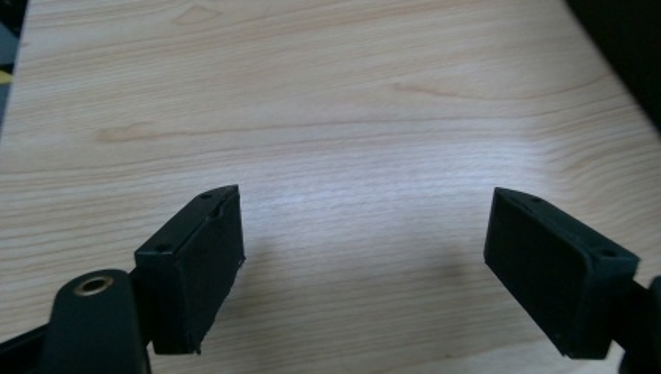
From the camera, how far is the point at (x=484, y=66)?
13.9 centimeters
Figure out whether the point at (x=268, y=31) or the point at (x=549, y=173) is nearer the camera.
the point at (x=549, y=173)
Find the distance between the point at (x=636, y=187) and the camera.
11.8 centimeters
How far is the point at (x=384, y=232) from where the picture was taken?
11.3 centimeters
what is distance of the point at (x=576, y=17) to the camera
14.8 centimeters
